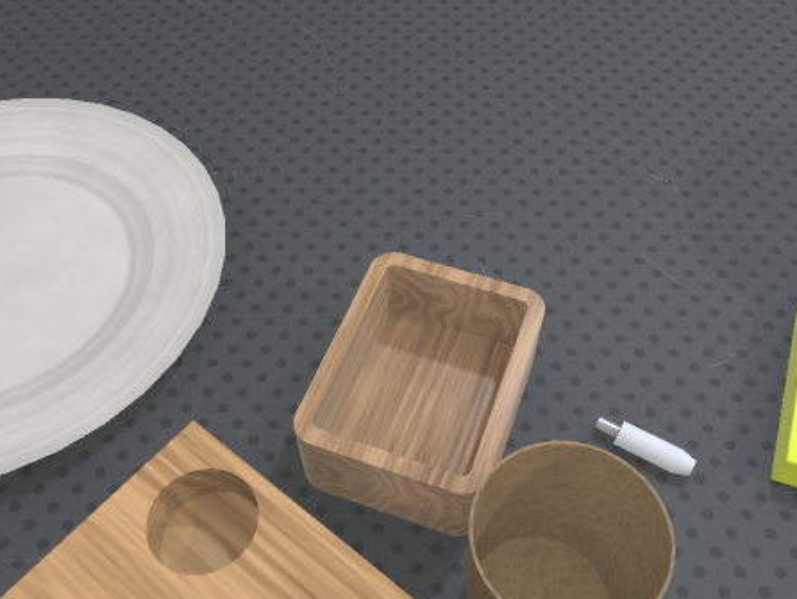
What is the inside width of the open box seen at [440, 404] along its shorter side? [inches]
2.7

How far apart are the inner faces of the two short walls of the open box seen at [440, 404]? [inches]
3.6

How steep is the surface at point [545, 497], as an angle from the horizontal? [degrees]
87

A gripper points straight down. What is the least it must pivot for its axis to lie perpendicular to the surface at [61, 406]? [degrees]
13

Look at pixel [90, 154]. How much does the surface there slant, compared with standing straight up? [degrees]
76

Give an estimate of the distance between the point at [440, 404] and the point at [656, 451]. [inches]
3.9

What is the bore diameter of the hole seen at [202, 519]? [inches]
1.6

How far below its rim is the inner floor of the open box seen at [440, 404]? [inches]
1.5

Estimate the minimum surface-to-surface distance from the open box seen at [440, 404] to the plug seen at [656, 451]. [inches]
1.4

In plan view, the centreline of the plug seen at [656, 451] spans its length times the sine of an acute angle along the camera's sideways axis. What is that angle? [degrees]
58

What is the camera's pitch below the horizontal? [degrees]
53

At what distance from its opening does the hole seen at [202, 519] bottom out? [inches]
0.8

